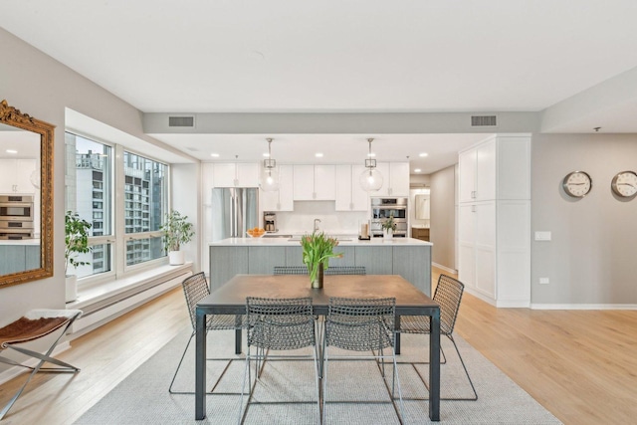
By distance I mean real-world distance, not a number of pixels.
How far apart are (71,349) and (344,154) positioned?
4704 mm

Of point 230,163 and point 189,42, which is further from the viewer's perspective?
point 230,163

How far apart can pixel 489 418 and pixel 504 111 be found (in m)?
3.98

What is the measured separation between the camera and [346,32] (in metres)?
2.64

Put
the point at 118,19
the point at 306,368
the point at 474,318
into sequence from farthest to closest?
the point at 474,318, the point at 306,368, the point at 118,19

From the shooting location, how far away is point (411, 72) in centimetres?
337

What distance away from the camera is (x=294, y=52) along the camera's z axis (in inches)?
116

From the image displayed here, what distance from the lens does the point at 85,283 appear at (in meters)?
4.41

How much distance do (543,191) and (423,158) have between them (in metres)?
2.32

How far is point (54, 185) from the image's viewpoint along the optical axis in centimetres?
312

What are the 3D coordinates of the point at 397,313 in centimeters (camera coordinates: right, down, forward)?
(53, 68, 230)

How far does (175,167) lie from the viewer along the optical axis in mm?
6836

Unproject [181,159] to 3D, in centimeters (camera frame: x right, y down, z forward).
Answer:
(-257, -99, 643)

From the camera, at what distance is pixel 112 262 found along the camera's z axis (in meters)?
5.02

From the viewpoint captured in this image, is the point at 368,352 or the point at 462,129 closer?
the point at 368,352

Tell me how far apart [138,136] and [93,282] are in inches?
80.5

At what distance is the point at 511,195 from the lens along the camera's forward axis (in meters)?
4.84

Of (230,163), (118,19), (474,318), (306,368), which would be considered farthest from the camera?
(230,163)

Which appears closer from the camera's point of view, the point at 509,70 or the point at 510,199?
the point at 509,70

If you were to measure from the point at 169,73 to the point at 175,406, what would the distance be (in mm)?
2961

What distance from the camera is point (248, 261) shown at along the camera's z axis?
15.4 ft

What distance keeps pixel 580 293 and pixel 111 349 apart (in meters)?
5.88

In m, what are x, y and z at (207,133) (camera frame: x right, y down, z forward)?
(-1.55, -1.10, 4.78)
